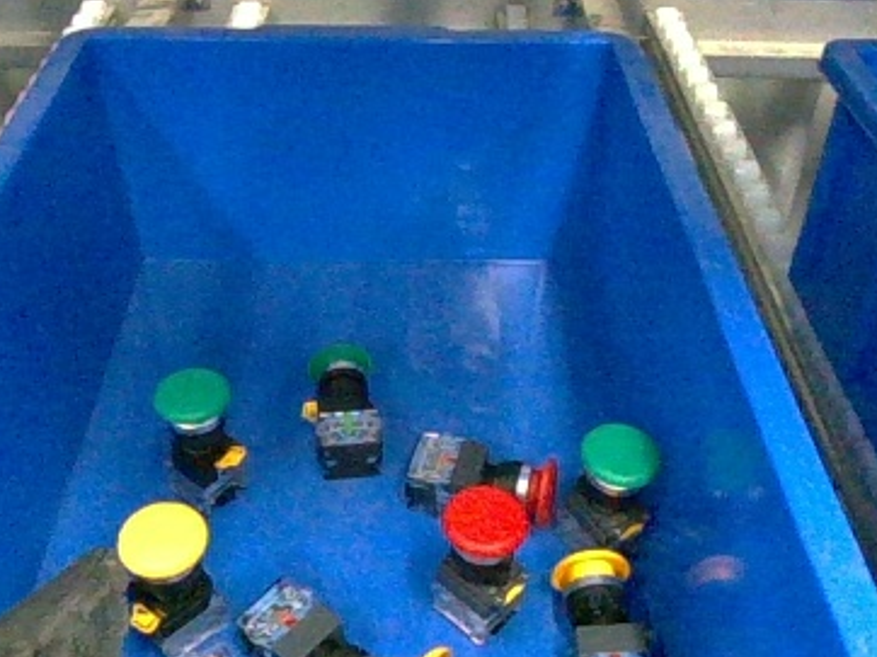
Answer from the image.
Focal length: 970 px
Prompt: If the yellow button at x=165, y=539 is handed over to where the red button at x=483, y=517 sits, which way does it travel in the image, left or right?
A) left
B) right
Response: B

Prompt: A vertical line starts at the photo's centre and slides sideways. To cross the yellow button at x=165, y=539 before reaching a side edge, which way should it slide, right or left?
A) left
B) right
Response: A

